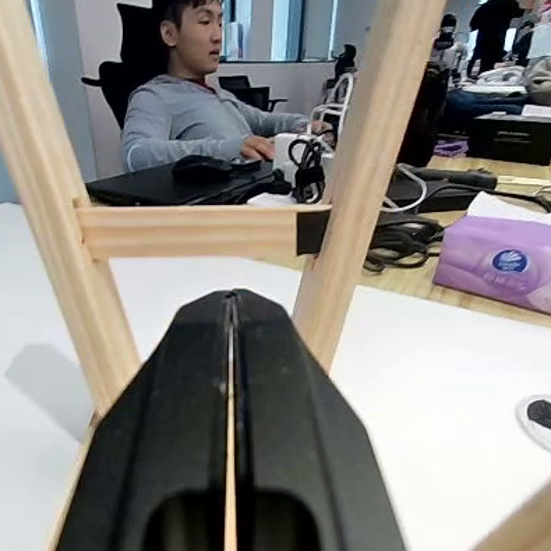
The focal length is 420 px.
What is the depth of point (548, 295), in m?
0.383
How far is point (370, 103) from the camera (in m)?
0.174
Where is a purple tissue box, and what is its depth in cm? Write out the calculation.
Location: (527, 264)
Edges: (506, 302), (526, 220)
Span in the image = √((526 - 506)² + (302 - 220)²) = 84 px
Physical span ≈ 8.0 cm
Depth = focal length · physical span / span in the image = 420 · 8.0 / 84 = 40.0 cm
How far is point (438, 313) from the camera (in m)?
0.379
